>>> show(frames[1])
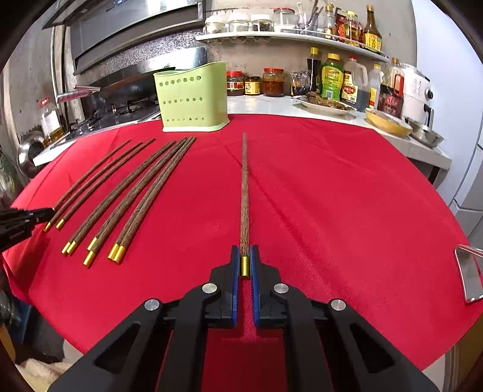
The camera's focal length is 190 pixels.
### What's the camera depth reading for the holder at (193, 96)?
29.4 cm

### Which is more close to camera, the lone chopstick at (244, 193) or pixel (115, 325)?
pixel (115, 325)

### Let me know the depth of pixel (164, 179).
20.9 cm

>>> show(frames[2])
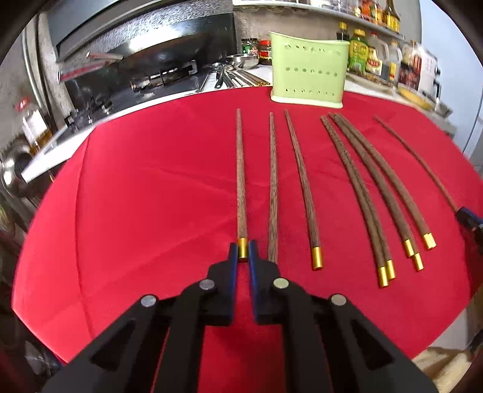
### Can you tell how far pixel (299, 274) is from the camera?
11.8 cm

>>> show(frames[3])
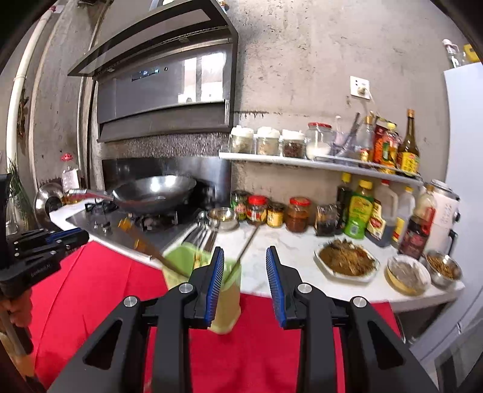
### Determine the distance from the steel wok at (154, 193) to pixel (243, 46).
77.7 cm

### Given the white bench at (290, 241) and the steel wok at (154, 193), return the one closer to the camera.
the white bench

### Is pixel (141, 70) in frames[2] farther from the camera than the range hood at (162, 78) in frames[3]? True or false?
false

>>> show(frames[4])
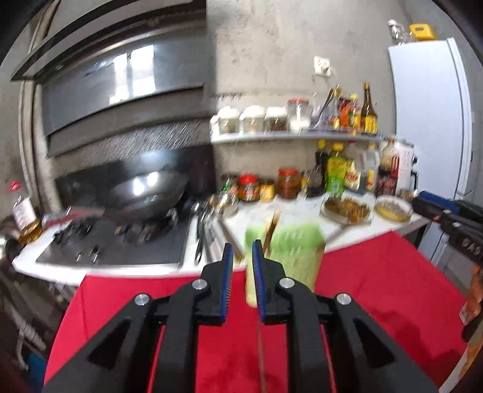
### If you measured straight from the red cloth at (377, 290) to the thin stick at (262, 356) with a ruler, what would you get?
29.0 cm

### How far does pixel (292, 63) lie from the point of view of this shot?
62.3 cm

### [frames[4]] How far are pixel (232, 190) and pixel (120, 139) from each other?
55.1 cm

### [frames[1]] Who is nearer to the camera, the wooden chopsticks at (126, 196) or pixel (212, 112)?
the wooden chopsticks at (126, 196)

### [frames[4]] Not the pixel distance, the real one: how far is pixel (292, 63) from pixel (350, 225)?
70.7 cm

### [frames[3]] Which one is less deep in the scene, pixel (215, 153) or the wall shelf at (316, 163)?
the wall shelf at (316, 163)

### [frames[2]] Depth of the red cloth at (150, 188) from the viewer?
18.5 cm

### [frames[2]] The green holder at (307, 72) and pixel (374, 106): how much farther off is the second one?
5.7 cm

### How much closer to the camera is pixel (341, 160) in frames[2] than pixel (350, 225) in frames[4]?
37.2 cm

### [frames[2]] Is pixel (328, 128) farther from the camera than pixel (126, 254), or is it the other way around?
pixel (328, 128)

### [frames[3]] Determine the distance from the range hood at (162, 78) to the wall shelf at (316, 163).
75.5 cm

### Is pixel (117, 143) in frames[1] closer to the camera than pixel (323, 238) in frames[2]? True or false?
false

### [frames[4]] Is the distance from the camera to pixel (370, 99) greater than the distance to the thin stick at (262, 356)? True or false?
true

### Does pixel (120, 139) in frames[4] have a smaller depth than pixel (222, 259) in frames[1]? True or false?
false

